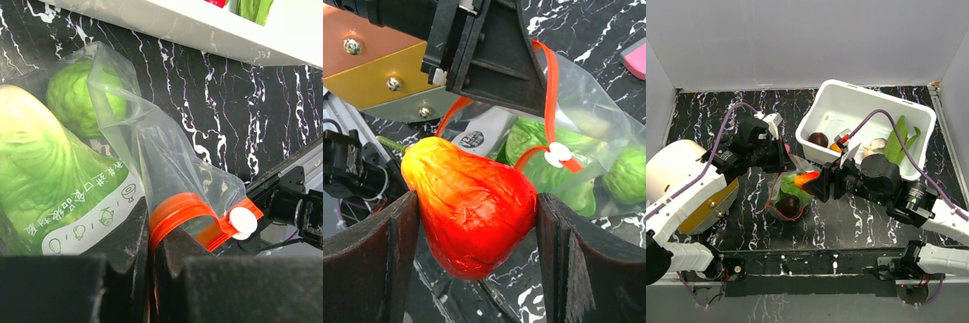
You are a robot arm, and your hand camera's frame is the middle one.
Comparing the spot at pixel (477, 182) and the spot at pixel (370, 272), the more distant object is the spot at pixel (477, 182).
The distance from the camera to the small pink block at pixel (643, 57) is 39.8 centimetres.
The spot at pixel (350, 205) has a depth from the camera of 55.5 centimetres.
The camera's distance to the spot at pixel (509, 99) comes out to 19.9 centimetres.
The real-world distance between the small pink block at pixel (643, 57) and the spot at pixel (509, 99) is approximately 30.4 centimetres.
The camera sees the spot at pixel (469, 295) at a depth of 40.6 centimetres.
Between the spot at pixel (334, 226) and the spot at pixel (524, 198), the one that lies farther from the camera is the spot at pixel (334, 226).
